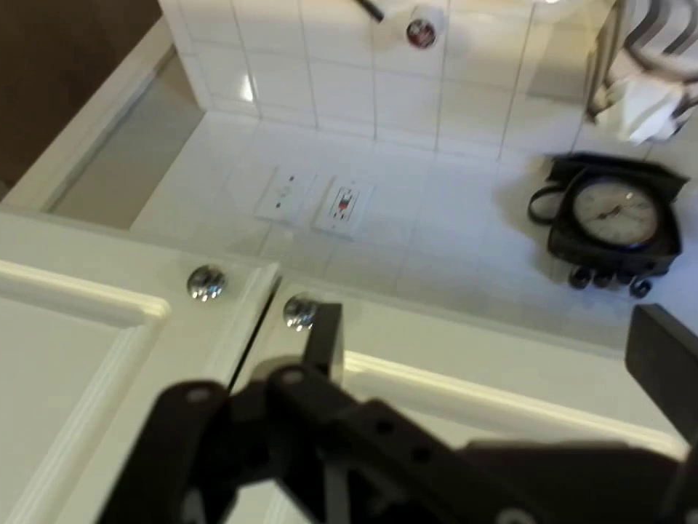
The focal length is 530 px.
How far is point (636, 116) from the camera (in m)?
0.608
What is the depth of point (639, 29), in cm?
59.5
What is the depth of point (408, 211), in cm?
88.4
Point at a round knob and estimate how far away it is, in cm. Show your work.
Pixel: (209, 279)
Edges: (198, 299), (215, 266)
Apparent span = √((215 − 198)² + (299 − 266)²) = 37 px
Actual span ≈ 2.8 cm
Depth = focal length × actual span ÷ apparent span = 530 × 2.8 ÷ 37 = 40.1 cm
